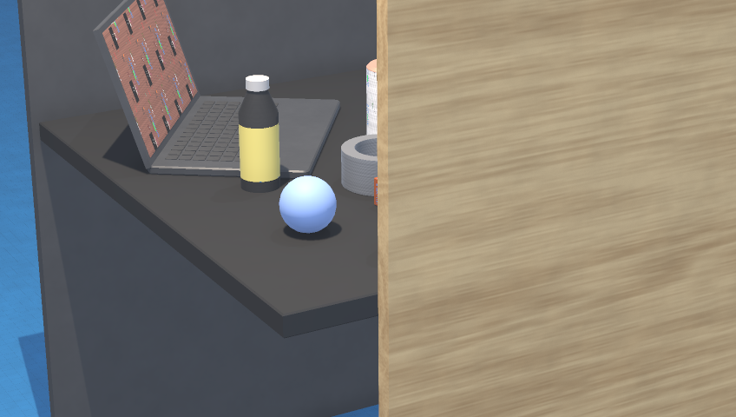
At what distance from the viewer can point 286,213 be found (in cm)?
207.9

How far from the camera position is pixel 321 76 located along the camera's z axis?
2743mm

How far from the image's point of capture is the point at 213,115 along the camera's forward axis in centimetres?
250.8

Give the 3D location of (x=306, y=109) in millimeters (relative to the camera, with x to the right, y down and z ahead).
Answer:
(-89, -144, 2531)

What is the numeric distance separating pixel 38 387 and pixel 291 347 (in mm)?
506

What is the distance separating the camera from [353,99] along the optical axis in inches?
103.07

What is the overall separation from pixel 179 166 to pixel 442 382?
722 mm

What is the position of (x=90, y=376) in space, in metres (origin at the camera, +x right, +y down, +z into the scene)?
(-0.432, 0.262, 2.704)

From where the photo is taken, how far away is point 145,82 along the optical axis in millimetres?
2370

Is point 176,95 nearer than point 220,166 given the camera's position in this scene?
No

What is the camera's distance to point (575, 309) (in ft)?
5.759

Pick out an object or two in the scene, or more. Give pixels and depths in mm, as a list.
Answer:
- ball [307, 204]: 2066 mm
- bottle [259, 138]: 2214 mm

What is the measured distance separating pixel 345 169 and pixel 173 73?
0.386 metres

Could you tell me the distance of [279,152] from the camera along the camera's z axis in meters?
2.353

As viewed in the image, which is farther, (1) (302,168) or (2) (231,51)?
(2) (231,51)

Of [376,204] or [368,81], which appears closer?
[376,204]

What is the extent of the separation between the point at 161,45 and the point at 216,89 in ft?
0.648

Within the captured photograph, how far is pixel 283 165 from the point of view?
230.3 centimetres
